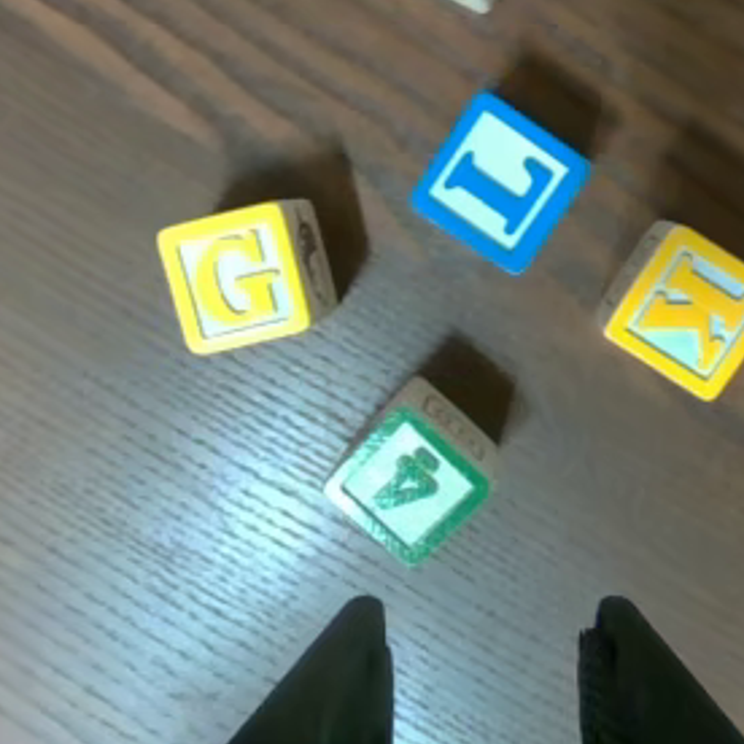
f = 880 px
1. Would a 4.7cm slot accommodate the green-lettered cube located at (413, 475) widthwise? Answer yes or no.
Yes
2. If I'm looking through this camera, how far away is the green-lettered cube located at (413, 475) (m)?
0.206
